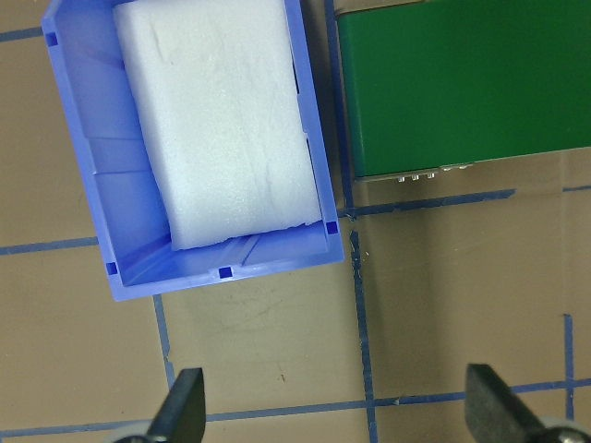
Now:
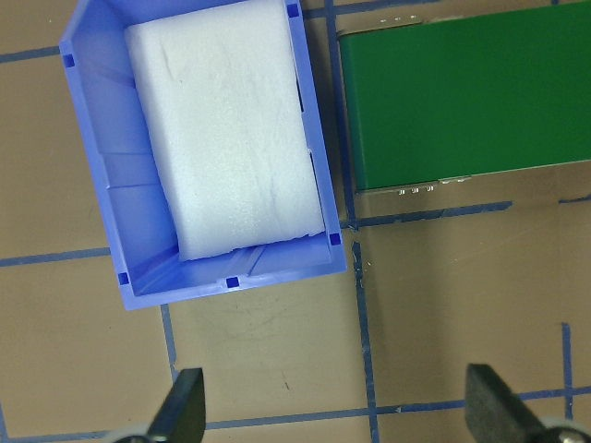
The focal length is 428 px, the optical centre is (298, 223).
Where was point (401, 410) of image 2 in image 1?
[399, 402]
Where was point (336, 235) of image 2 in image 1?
[333, 224]
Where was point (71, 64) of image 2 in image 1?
[54, 42]
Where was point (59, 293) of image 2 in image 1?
[49, 283]
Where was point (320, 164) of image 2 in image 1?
[317, 150]
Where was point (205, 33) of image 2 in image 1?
[197, 12]
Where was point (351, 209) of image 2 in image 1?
[349, 198]
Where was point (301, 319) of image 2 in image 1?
[297, 310]
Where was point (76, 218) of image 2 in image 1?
[65, 206]
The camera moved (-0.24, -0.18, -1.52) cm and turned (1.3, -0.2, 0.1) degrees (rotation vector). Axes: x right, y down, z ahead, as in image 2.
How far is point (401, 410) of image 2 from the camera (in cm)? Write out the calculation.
Same point in image 1: (399, 402)
Lens distortion: small
With the camera's turn undone = (399, 402) rotated by (-1.3, 0.2, -0.1) degrees = (402, 413)
Shift in y = 413 - 410 = 3 px, too small to triangulate
Depth ≈ 53.2 cm
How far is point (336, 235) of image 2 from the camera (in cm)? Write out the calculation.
Same point in image 1: (333, 224)
Lens distortion: small
With the camera's turn undone = (333, 224) rotated by (-1.3, 0.2, -0.1) degrees = (335, 234)
Shift in x = 335 - 336 = -1 px, too small to triangulate
Depth ≈ 36.5 cm
